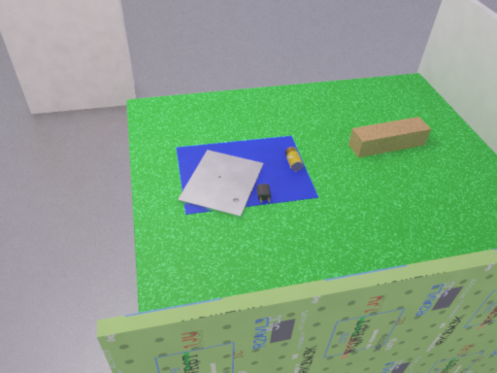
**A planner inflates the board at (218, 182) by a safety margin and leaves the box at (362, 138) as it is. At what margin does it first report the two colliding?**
26 cm

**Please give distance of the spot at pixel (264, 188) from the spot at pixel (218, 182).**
12 cm

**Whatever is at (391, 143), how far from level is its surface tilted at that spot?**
90°

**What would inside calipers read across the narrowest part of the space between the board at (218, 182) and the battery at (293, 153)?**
6 cm

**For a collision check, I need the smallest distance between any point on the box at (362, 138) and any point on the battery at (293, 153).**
16 cm

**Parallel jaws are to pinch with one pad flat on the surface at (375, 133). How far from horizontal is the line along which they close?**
89°

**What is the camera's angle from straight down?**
45°

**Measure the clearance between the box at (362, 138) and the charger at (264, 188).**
28 cm

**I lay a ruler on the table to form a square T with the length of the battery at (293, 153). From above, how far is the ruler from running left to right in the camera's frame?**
14°

